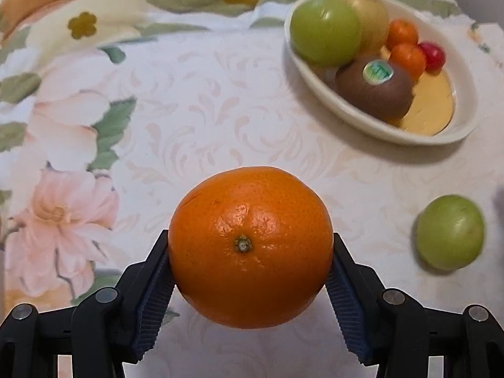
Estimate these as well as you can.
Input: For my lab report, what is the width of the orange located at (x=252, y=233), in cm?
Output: 5 centimetres
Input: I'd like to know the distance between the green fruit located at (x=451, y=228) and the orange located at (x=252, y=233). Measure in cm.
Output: 14 centimetres
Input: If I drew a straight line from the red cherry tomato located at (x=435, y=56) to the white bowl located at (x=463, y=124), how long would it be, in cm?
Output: 8 centimetres
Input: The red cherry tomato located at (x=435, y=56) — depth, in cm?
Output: 26 centimetres
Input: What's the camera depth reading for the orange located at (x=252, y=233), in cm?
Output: 9 centimetres
